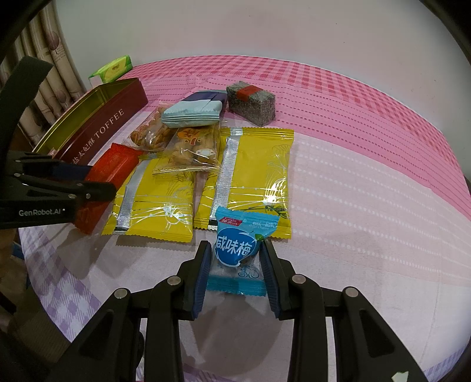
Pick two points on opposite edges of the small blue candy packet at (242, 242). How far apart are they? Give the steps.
Actual size ≈ 3.4 cm
Opposite edges: (239, 265), (248, 211)
Apparent size = √((248 - 239)² + (265 - 211)²) = 55 px
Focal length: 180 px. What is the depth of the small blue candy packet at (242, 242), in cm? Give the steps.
Distance from the camera = focal length · actual size / apparent size = 180 · 3.4 / 55 = 11.1 cm
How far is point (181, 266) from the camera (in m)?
0.085
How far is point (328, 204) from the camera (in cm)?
14.2
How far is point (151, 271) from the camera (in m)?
0.121
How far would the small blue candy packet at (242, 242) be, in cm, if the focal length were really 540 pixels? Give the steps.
Distance from the camera = focal length · actual size / apparent size = 540 · 3.4 / 55 = 33.4 cm
